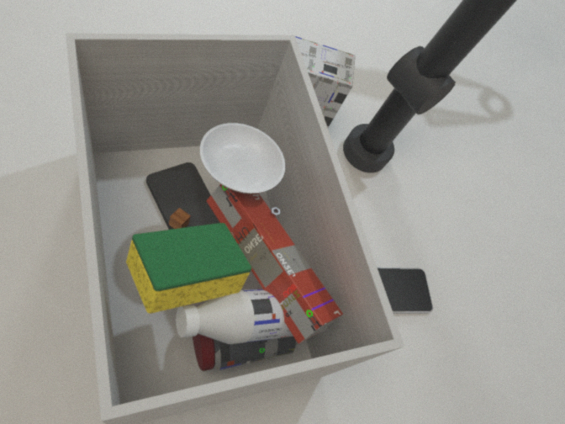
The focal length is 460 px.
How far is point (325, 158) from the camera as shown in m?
0.503

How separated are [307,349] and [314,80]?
1.218 ft

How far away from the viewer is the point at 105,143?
64.2cm

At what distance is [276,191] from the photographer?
66.3 cm

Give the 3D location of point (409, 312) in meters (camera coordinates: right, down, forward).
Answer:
(0.187, 0.147, 0.676)

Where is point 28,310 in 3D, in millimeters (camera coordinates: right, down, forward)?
(-309, 120, 543)

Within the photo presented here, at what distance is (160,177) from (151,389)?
0.943ft

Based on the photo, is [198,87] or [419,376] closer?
[198,87]

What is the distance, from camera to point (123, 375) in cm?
53.8

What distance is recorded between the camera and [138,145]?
666 mm

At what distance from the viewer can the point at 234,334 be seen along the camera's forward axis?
1.486 feet

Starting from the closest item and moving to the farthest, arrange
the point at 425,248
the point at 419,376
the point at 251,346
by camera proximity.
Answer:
1. the point at 251,346
2. the point at 419,376
3. the point at 425,248

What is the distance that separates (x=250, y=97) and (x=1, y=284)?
1.309ft

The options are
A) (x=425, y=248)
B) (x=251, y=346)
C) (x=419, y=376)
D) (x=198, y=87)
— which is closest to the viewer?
(x=251, y=346)

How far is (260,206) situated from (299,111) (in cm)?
12.7

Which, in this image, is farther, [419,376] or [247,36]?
[419,376]

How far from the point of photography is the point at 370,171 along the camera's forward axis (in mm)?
771

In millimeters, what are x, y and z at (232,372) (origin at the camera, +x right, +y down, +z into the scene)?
(-63, 202, 574)

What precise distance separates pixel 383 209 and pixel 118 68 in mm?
455

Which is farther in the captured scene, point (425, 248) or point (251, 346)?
point (425, 248)

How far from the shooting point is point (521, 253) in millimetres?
792

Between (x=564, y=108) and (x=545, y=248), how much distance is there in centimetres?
37.6

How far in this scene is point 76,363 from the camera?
20.98 inches
